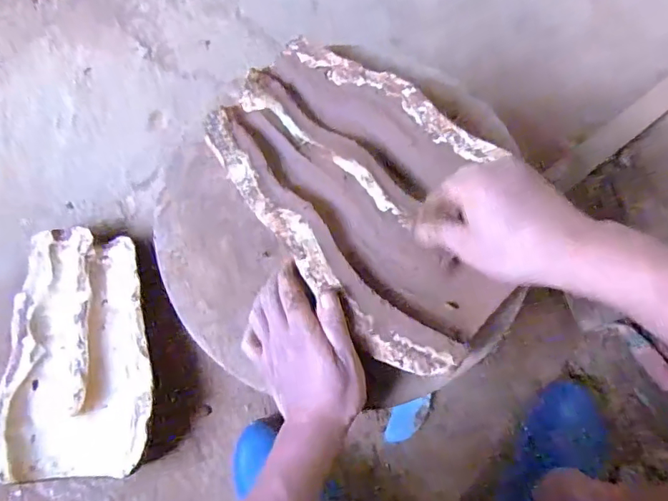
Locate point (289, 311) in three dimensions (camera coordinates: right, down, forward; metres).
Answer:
(-0.040, 0.054, 0.430)

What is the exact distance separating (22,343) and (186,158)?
424 millimetres

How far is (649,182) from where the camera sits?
84.3 cm

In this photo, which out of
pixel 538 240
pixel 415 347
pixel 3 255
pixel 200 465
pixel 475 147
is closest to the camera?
pixel 538 240

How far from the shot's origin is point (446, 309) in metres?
0.45

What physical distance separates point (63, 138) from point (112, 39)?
0.21 m

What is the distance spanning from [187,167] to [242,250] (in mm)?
111

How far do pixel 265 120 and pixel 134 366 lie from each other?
41.7 cm

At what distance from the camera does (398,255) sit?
1.501 ft

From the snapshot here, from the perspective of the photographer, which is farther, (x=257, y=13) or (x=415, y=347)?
(x=257, y=13)

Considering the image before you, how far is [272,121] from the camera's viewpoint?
493 millimetres

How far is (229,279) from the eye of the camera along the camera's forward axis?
49.0cm

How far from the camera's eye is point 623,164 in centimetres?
84.2

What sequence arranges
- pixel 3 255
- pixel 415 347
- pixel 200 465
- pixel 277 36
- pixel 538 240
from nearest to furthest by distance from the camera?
1. pixel 538 240
2. pixel 415 347
3. pixel 200 465
4. pixel 3 255
5. pixel 277 36

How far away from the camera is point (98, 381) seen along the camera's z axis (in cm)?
69.7

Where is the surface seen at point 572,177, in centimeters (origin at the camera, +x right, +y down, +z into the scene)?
(42.1, -13.0, 85.5)

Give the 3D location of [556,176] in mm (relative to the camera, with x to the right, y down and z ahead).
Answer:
(396, -132, 860)

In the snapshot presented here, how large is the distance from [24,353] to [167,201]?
1.286 feet

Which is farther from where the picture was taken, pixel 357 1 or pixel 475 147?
pixel 357 1

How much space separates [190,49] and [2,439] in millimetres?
683

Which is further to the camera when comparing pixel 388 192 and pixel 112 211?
pixel 112 211

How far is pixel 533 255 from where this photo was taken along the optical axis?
346mm

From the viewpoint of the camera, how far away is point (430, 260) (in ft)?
1.50
